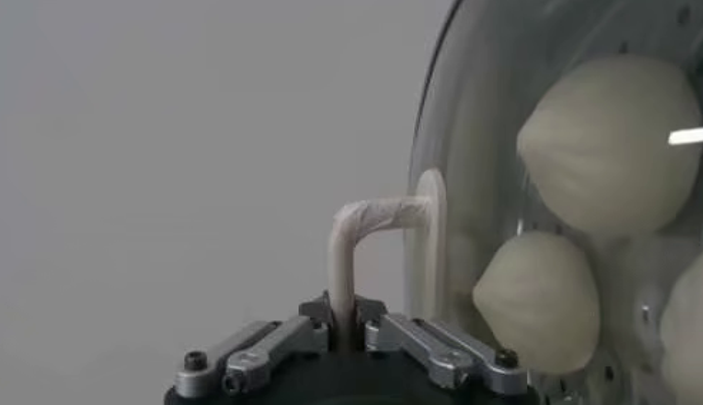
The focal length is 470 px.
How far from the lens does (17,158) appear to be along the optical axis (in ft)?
1.66

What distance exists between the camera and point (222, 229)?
52.1 cm

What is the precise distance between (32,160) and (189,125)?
184mm

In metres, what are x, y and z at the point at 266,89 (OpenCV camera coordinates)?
(-0.101, -0.133, 0.546)

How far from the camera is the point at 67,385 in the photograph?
482 millimetres

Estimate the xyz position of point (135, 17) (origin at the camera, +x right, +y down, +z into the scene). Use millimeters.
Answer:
(-259, -221, 538)

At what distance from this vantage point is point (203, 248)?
0.52 meters

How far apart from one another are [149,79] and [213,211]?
174mm

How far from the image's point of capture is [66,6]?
53.0 cm

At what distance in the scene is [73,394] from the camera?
48.2 centimetres

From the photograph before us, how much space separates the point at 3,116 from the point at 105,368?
31.1 cm

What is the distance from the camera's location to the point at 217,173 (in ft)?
1.73

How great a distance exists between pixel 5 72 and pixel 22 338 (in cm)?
30.7

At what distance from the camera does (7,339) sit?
1.586 feet
